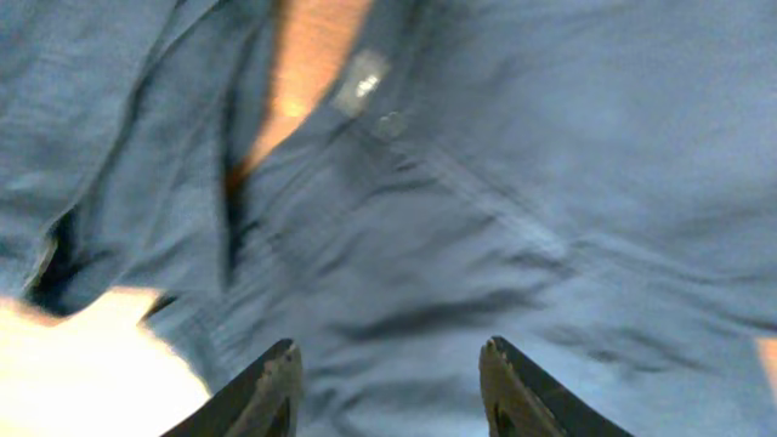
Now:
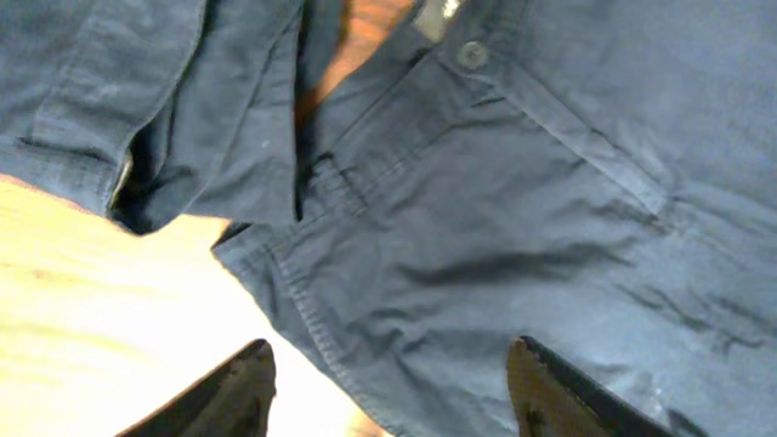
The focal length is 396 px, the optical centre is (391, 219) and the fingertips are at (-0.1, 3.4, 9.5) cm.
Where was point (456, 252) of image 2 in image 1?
[385, 308]
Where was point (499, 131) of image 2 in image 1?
[415, 195]
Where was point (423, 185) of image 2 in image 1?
[348, 246]
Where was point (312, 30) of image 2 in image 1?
[238, 111]
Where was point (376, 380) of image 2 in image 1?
out of view
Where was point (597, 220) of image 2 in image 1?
[509, 268]
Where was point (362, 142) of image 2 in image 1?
[288, 211]
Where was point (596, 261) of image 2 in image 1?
[512, 307]
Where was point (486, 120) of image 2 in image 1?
[402, 186]
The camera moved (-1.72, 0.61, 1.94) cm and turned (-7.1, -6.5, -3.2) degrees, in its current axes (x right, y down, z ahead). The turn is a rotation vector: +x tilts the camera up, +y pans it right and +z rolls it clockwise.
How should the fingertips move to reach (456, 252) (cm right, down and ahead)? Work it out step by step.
Match in image 1: (385, 308)
Lens distortion: small
Without the rotation = (385, 308) rotated by (7.1, 6.5, 3.2) degrees = (426, 259)
Parallax in x = 426 - 456 = -30 px
Pixels from centre = 426 - 391 = 35 px
Depth = (focal length * move right - pixels from centre * move ahead) / parallax = (396 * (-1.72) - 35 * 1.94) / (-30) = (-681.12 - 67.9) / (-30) = -749.02 / (-30) = 25.0 cm
Right of the camera = (x - centre x) * depth / focal length = (456 - 391) * 25.0 / 396 = 4.1 cm
Down from the camera = (y - centre y) * depth / focal length = (252 - 219) * 25.0 / 396 = 2.1 cm
Offset = (right, down, depth) - fingertips = (4.1, 2.1, 25.0) - (-0.1, 3.4, 9.5) = (4.2, -1.3, 15.5) cm
Would the fingertips close on that exact spot? no
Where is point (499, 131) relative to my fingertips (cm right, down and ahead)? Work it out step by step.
Match in image 1: (415, 195)
Lens distortion: small
Without the rotation = (415, 195) rotated by (7.1, 6.5, 3.2) degrees = (464, 147)
Parallax in x = 464 - 499 = -35 px
Pixels from centre = 464 - 391 = 73 px
Depth = (focal length * move right - pixels from centre * move ahead) / parallax = (396 * (-1.72) - 73 * 1.94) / (-35) = (-681.12 - 141.62) / (-35) = -822.74 / (-35) = 23.5 cm
Right of the camera = (x - centre x) * depth / focal length = (499 - 391) * 23.5 / 396 = 6.4 cm
Down from the camera = (y - centre y) * depth / focal length = (131 - 219) * 23.5 / 396 = -5.2 cm
Offset = (right, down, depth) - fingertips = (6.4, -5.2, 23.5) - (-0.1, 3.4, 9.5) = (6.5, -8.6, 14.0) cm
Would the fingertips close on that exact spot? no
